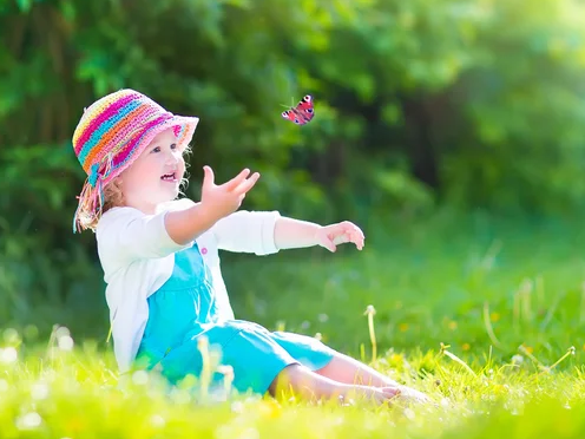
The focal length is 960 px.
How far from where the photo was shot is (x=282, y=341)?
3418mm

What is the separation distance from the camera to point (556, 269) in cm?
722

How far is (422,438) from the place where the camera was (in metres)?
2.36

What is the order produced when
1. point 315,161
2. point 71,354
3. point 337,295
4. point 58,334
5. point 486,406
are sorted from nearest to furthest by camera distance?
1. point 486,406
2. point 71,354
3. point 58,334
4. point 337,295
5. point 315,161

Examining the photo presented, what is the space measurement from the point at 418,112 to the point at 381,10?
2.11m

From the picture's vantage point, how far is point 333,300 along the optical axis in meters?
6.08

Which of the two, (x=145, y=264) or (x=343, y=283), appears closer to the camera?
(x=145, y=264)

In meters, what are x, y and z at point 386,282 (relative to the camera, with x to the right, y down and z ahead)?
(0.66, 0.44, 6.80)

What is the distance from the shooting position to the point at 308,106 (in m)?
3.34

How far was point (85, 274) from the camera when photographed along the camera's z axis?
21.0 ft

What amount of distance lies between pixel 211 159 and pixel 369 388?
12.2 ft

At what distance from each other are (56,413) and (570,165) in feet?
25.7

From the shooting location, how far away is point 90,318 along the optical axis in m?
5.81

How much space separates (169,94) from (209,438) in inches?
166

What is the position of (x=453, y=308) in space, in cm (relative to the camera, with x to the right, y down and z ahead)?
(94, 52, 562)

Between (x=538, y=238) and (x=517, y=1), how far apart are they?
231 centimetres

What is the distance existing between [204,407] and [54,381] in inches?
17.3

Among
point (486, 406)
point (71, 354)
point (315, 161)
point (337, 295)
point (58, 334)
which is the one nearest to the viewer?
point (486, 406)

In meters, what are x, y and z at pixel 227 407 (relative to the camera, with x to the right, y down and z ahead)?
(-0.19, 0.53, 2.74)

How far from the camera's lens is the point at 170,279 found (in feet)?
11.2

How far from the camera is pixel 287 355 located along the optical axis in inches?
129

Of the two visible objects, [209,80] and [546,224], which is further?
[546,224]

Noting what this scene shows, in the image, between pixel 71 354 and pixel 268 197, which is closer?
pixel 71 354
